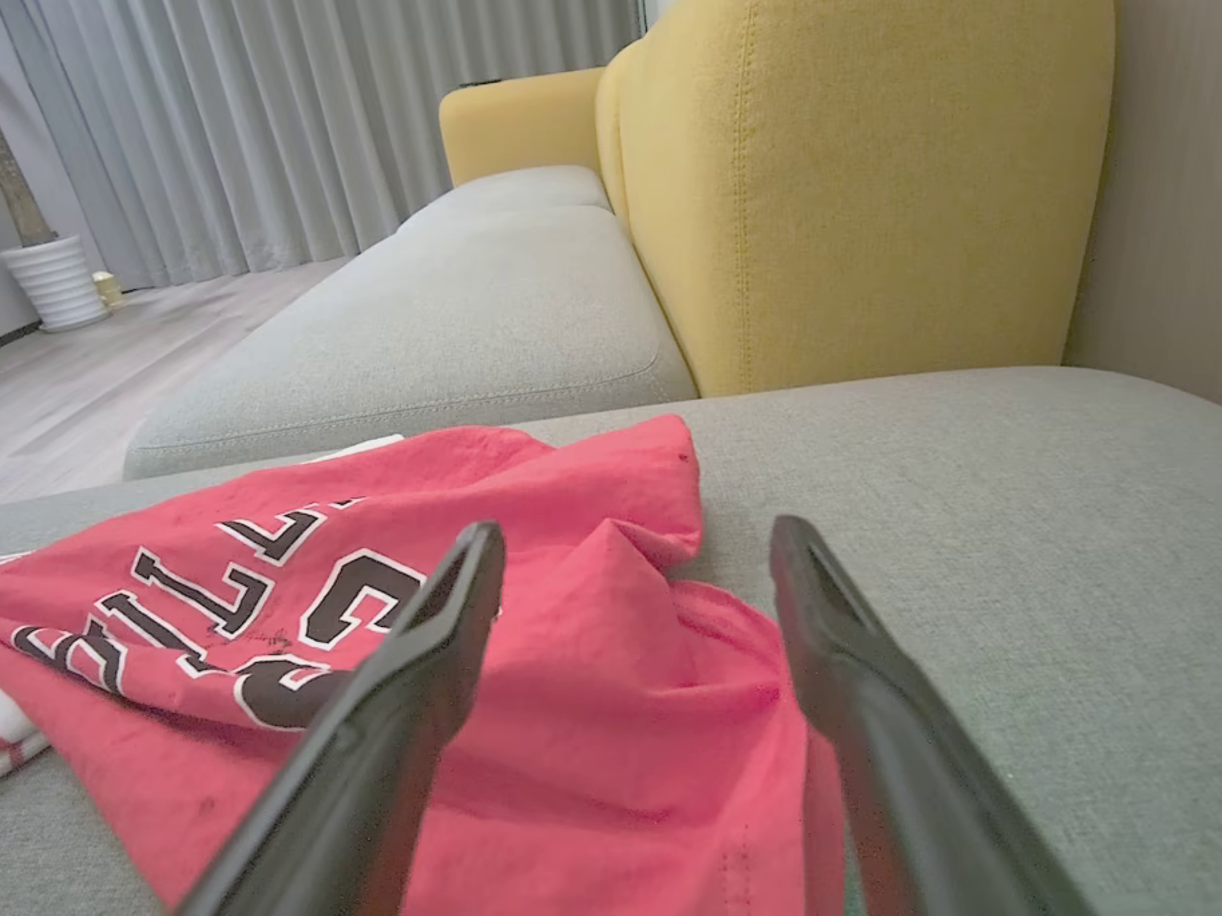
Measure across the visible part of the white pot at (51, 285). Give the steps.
Actual size: about 27.6 cm
Edge pixels: (26, 296), (88, 270)
Size in pixels = sqrt((88 - 26)^2 + (296 - 270)^2) = 67 px
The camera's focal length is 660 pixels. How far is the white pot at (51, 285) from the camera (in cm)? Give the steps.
Distance = focal length * actual size / size in pixels = 660 * 27.6 / 67 = 271.9 cm
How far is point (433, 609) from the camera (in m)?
0.09
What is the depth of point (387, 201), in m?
3.46
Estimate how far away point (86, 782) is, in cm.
18.9
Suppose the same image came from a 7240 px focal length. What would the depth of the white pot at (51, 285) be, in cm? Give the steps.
Distance = focal length * actual size / size in pixels = 7240 * 27.6 / 67 = 2982.4 cm
